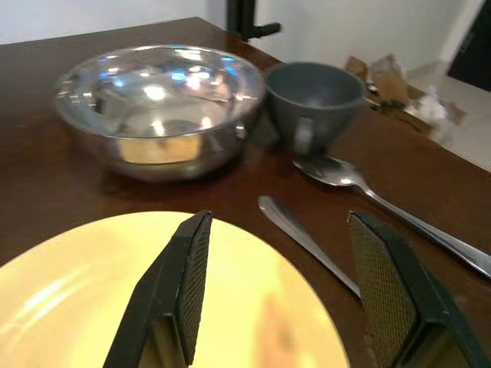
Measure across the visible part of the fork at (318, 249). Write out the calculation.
True size ≈ 9.0 cm
Endpoints: (259, 197), (353, 281)
Size in pixels = √((353 - 259)² + (281 - 197)²) = 126 px
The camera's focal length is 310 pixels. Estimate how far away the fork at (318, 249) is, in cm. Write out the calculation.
Distance from the camera = focal length · true size / size in pixels = 310 · 9.0 / 126 = 22.1 cm
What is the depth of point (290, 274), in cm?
17.5
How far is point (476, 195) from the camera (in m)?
0.258
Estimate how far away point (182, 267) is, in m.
0.076
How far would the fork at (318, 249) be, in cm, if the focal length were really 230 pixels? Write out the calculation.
Distance from the camera = focal length · true size / size in pixels = 230 · 9.0 / 126 = 16.4 cm
